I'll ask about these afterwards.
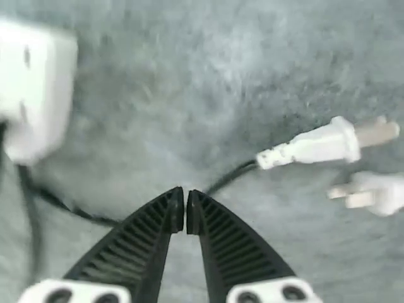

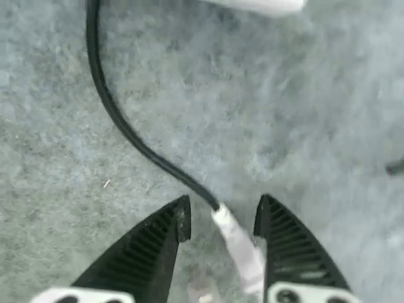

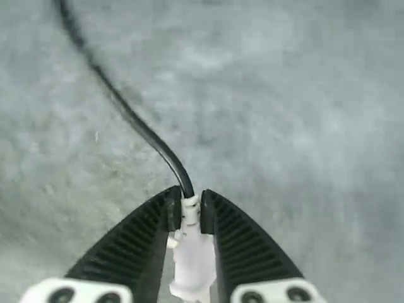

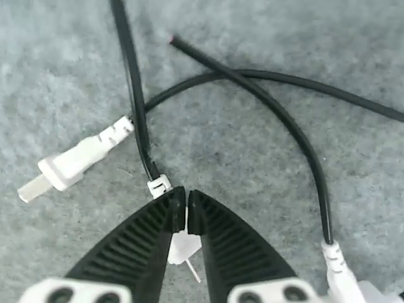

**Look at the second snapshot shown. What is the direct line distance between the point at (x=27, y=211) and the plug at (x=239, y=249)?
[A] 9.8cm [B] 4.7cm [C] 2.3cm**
[A]

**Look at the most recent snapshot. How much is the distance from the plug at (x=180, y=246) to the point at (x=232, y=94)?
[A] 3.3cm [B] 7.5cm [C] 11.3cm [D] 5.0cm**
[B]

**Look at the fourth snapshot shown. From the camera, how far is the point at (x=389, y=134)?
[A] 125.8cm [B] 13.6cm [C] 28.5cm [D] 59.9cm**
[B]

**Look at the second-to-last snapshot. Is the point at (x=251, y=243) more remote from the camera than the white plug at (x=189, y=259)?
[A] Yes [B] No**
[B]

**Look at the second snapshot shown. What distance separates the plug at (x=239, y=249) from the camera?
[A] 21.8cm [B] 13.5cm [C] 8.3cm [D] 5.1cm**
[B]

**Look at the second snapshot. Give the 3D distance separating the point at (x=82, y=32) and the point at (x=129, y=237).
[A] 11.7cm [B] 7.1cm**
[B]

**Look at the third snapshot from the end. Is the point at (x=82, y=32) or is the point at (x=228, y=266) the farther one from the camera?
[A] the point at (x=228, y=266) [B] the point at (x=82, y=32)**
[A]

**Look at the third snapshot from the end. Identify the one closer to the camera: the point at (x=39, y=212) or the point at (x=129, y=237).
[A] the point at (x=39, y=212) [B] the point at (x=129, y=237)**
[B]

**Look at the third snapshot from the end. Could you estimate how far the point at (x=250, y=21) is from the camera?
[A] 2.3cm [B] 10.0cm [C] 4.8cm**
[B]

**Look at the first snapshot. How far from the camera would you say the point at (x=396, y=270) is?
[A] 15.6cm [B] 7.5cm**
[A]

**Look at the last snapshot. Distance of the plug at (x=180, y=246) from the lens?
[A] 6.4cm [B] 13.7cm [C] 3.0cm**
[B]

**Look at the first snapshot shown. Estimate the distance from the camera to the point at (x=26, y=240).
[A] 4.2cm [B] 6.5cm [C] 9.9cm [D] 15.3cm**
[D]

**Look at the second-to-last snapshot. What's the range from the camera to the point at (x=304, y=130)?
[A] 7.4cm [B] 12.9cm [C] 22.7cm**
[B]

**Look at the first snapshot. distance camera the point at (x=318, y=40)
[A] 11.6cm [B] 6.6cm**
[A]

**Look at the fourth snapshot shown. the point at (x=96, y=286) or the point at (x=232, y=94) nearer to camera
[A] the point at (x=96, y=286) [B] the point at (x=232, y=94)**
[A]

